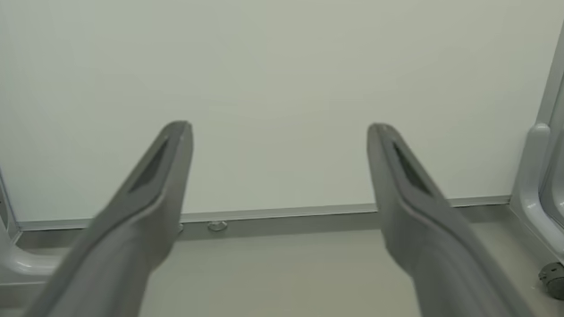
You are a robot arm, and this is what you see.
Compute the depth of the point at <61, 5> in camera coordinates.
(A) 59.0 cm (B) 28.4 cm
A

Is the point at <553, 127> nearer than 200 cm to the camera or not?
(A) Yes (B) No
A

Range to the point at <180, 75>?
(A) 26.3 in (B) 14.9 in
A

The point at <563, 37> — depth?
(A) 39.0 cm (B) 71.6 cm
B

